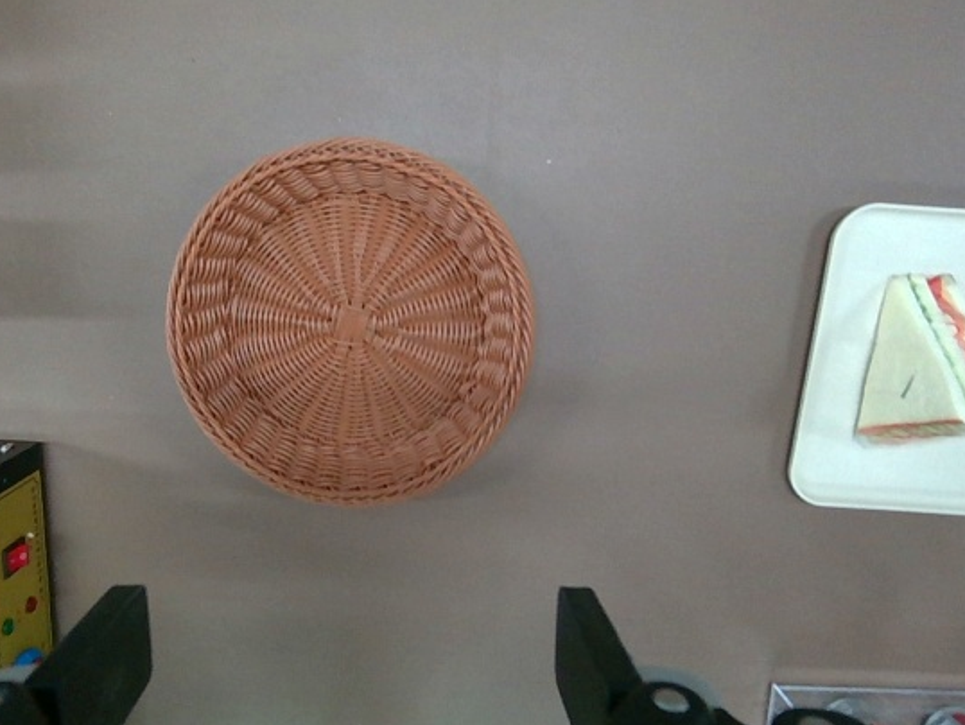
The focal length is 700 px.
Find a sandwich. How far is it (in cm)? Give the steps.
Location: (921, 383)
Edge pixels: (917, 275), (917, 438)
Apparent size = 438 - 275 = 163 px
Real size ≈ 13.8 cm
Distance from the camera = focal length * real size / apparent size = 700 * 13.8 / 163 = 59.3 cm
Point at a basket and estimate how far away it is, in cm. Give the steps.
Location: (352, 307)
Edge pixels: (167, 322), (531, 322)
Apparent size = 531 - 167 = 364 px
Real size ≈ 28.9 cm
Distance from the camera = focal length * real size / apparent size = 700 * 28.9 / 364 = 55.6 cm
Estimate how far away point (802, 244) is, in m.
0.587
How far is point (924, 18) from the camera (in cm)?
55.0
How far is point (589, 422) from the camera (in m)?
0.621
